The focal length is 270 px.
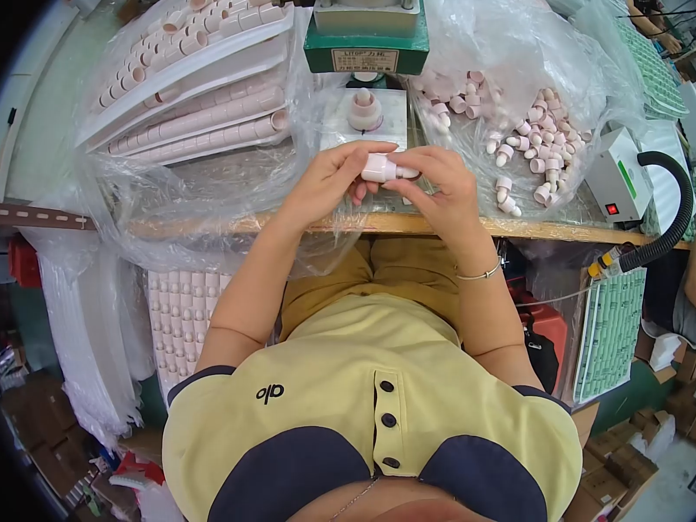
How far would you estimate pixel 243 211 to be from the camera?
372 mm

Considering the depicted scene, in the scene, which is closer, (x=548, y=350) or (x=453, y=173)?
(x=453, y=173)

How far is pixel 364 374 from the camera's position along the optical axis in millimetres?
224

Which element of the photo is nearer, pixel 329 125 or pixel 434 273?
pixel 329 125

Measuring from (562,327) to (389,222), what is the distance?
62.7 cm

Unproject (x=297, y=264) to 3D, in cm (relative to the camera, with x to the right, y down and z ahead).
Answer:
(-8.6, 0.7, 45.0)

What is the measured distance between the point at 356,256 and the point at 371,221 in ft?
0.430

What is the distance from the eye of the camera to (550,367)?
516 mm

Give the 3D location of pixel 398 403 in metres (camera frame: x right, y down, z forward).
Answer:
(0.039, 0.118, 0.195)

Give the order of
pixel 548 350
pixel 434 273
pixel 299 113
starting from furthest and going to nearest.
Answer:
pixel 548 350 → pixel 434 273 → pixel 299 113

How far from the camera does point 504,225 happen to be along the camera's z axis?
14.19 inches

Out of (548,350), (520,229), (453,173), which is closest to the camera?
(453,173)

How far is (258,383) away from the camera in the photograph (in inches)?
8.51

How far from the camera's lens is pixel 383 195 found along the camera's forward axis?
39.7cm

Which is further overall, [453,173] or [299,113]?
[299,113]

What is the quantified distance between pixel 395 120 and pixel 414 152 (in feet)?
0.417

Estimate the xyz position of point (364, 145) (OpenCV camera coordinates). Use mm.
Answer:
(16, -126, 273)

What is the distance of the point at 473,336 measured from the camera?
0.324 meters

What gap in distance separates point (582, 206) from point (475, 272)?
1.142ft

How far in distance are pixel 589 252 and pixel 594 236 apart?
14.53 inches

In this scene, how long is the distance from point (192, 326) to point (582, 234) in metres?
0.821

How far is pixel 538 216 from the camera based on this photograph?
0.362 m

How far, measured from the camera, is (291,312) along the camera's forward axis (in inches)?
19.33
